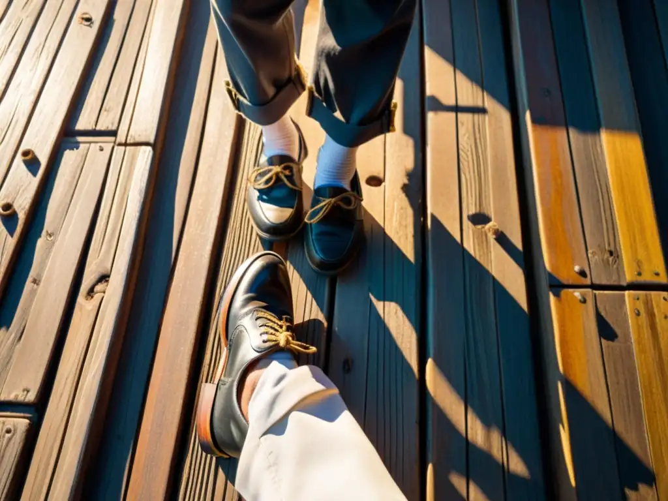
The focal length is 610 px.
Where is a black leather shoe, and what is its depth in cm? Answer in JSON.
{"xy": [244, 346], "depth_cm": 80.6}
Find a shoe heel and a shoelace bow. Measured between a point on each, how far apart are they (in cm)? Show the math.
Shoe heel: at (206, 420), depth ≈ 79.5 cm
Shoelace bow: at (282, 333), depth ≈ 80.9 cm
Difference in the image plane ≈ 14.9 cm
Depth difference = 80.9 - 79.5 = 1.4 cm
Total distance = sqrt(difference in the image plane^2 + depth difference^2) = sqrt(14.9^2 + 1.4^2) = 15.0 cm
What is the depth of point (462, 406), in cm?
84.1
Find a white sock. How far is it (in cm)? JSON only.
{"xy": [335, 165], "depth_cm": 89.8}
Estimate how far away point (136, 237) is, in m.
0.94
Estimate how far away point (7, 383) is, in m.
0.85
